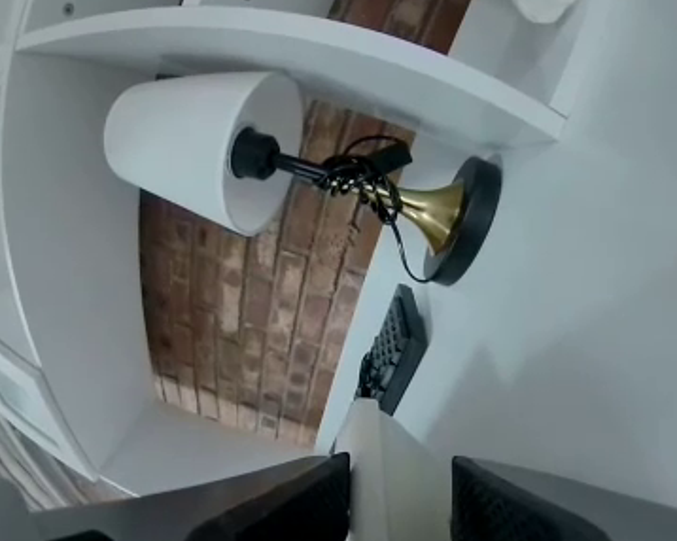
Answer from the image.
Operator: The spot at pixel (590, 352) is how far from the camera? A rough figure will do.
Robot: 8 cm.
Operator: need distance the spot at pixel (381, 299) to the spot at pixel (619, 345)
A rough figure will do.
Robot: 35 cm.
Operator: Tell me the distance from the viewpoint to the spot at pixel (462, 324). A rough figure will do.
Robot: 21 cm.
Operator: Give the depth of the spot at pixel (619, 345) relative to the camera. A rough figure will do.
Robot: 7 cm.
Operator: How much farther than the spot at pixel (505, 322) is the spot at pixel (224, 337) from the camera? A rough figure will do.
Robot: 48 cm.
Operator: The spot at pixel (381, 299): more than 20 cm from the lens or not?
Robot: Yes.
